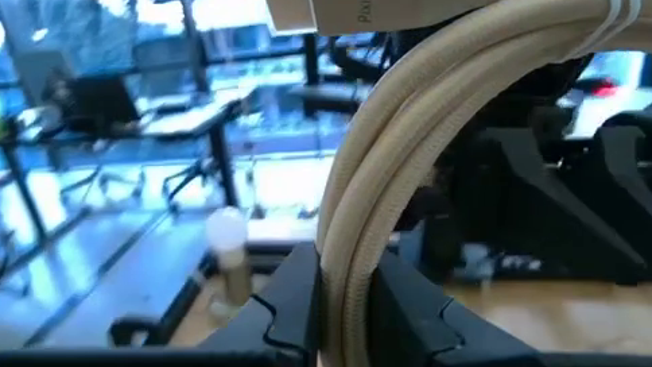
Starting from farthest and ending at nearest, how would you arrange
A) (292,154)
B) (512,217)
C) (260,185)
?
1. (292,154)
2. (260,185)
3. (512,217)

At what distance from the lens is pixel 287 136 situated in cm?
339.2

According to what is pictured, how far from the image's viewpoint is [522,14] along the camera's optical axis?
8.3 cm

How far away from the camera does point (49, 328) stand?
6.316 feet

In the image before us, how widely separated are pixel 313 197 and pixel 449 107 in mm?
2650

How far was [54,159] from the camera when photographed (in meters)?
3.653

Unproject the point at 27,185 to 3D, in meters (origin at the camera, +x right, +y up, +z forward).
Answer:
(-1.838, -0.012, 2.544)

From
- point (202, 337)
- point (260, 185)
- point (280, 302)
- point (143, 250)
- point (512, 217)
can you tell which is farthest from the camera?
point (260, 185)

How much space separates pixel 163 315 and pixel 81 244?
2447mm

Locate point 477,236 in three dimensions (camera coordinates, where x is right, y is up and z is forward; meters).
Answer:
(0.075, -0.026, 0.222)

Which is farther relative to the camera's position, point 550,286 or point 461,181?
point 550,286

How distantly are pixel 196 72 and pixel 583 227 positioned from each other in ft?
11.017

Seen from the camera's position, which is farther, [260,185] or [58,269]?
[260,185]

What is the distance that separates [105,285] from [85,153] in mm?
1844

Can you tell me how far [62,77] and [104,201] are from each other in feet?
3.723

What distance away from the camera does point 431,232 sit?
24.45 inches

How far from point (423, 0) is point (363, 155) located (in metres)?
0.034

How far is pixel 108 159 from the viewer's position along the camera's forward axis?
3557 millimetres

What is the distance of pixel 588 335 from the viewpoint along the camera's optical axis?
0.518m

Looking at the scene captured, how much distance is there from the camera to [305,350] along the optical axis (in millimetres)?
63

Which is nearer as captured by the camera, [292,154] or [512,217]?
[512,217]

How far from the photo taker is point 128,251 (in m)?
2.514

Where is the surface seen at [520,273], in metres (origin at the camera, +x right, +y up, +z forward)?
(0.268, -0.124, 0.619)
